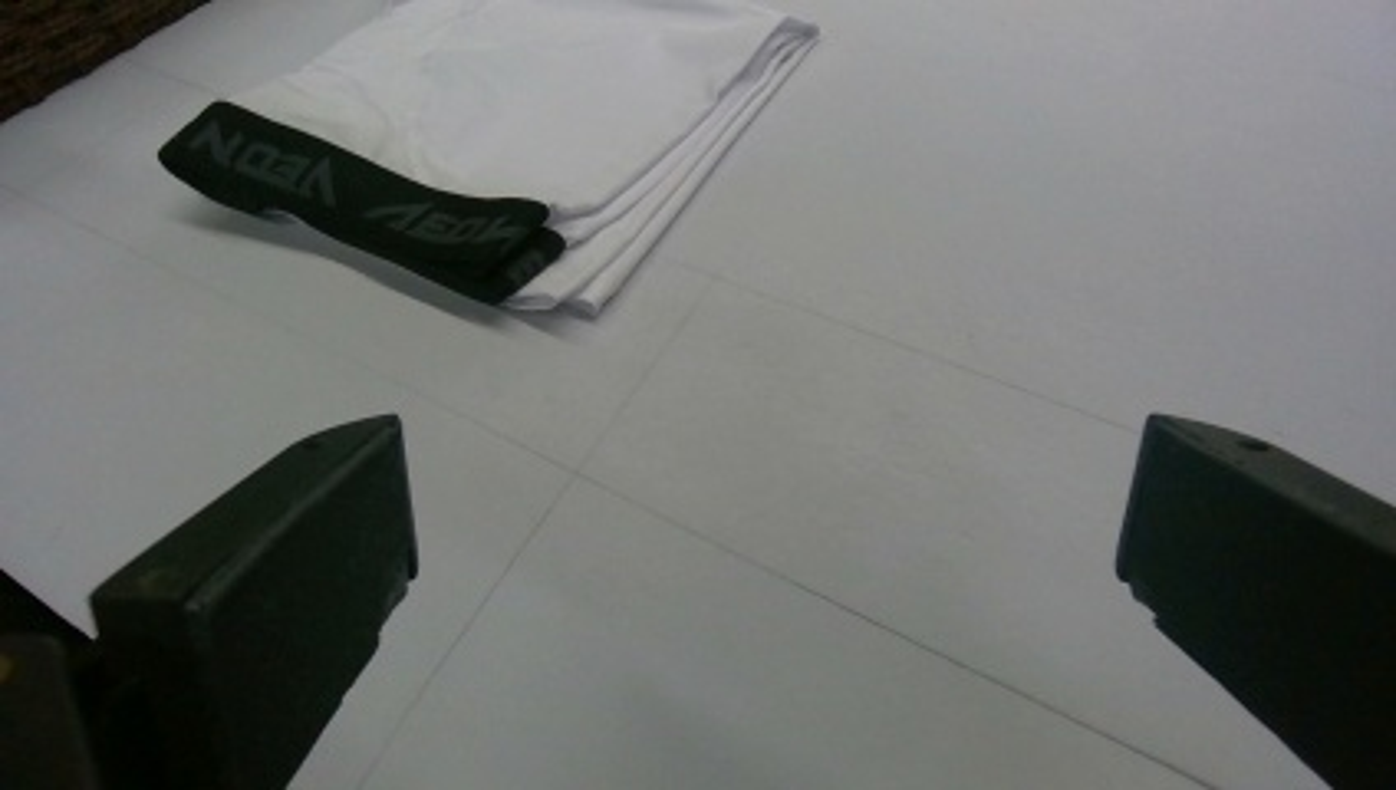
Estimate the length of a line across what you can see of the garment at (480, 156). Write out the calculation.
Actual size ≈ 22.3 cm
Edge pixels: (162, 156), (719, 156)
Size in the image = 719 - 162 = 557 px
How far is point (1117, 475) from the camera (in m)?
0.214
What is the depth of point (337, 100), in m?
0.314
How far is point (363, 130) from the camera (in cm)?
30.3
